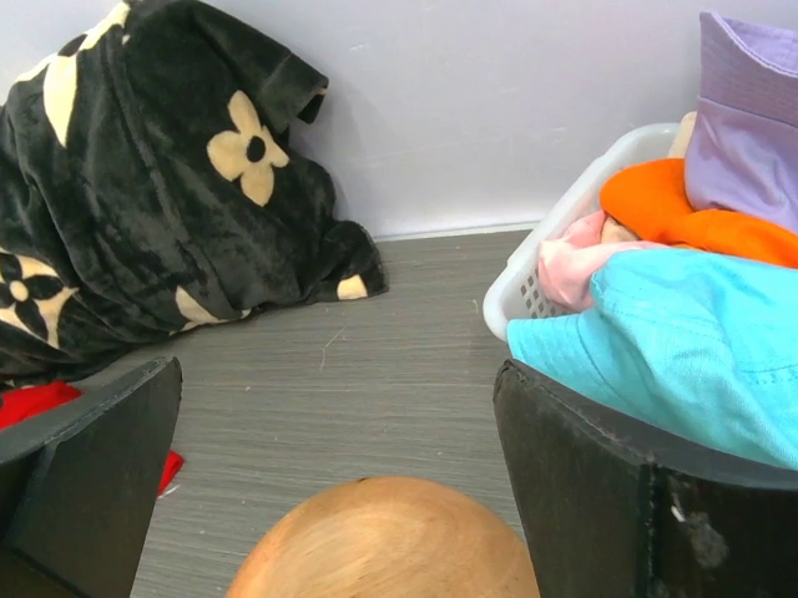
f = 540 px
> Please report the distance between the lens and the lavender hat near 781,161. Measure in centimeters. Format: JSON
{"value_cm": 31.3}
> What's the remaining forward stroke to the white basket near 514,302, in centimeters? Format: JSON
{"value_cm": 17.4}
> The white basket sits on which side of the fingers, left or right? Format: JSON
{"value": "right"}
